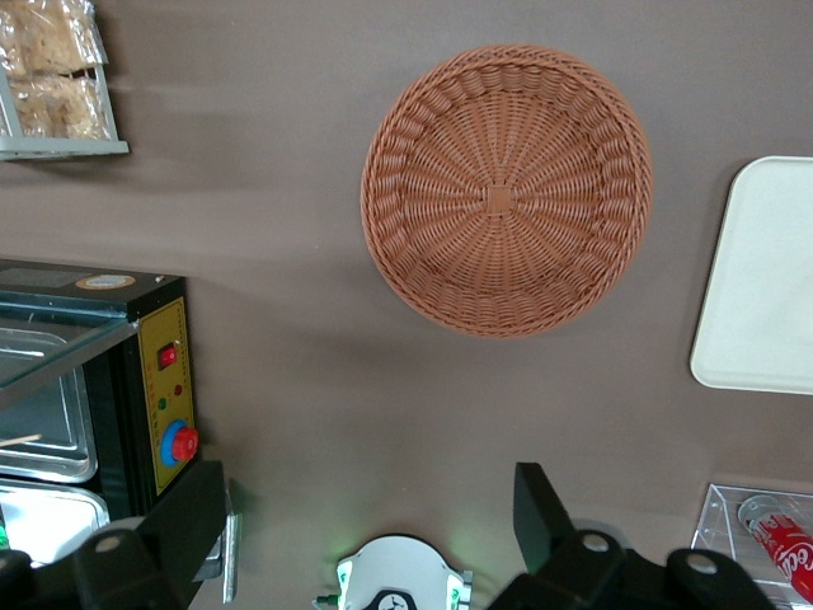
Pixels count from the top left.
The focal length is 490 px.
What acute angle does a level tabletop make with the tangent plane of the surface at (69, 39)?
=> approximately 8 degrees
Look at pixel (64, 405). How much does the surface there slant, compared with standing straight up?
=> approximately 79 degrees
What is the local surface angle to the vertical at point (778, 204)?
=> approximately 90 degrees
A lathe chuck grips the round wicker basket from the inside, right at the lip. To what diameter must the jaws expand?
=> approximately 11 in
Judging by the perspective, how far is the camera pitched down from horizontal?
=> approximately 71 degrees
